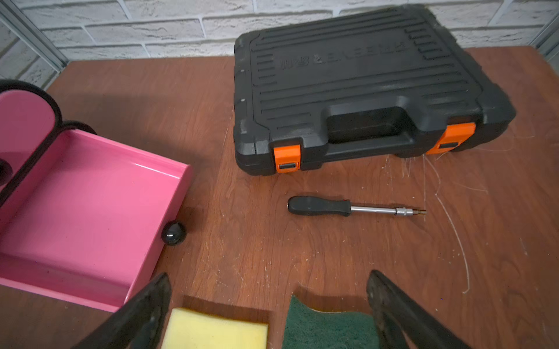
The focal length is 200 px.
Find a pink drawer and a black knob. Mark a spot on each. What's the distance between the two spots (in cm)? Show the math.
Pink drawer: pixel (92, 201), depth ≈ 26.7 cm
Black knob: pixel (173, 234), depth ≈ 24.9 cm
Offset in the image plane ≈ 12.5 cm
Depth offset = 26.7 - 24.9 = 1.8 cm
Total distance = sqrt(offset in the image plane^2 + depth offset^2) = sqrt(12.5^2 + 1.8^2) = 12.6 cm
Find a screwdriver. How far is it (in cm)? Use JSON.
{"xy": [301, 205], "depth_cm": 27.4}
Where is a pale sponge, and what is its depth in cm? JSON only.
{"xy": [195, 330], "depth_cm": 22.6}
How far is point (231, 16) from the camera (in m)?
0.42
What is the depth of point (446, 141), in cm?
26.5
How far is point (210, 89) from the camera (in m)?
0.45
